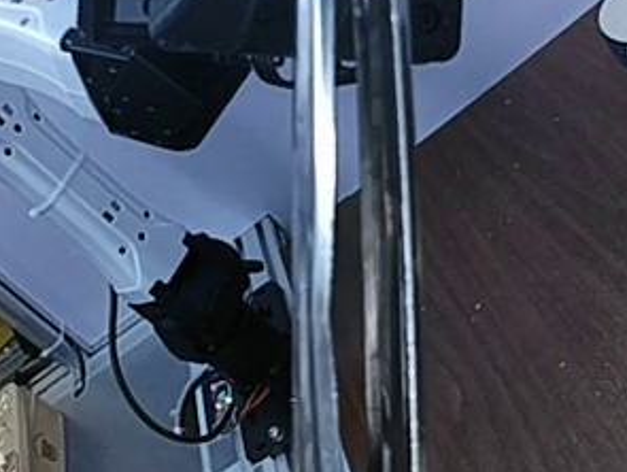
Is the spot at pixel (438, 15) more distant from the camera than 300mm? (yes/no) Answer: no
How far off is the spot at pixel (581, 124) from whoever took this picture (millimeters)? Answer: 597mm
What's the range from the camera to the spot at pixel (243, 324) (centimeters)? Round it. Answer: 60cm
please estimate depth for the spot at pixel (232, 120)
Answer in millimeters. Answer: 744mm
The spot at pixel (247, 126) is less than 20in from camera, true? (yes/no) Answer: no
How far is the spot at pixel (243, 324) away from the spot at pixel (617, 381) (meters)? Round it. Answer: 0.30m
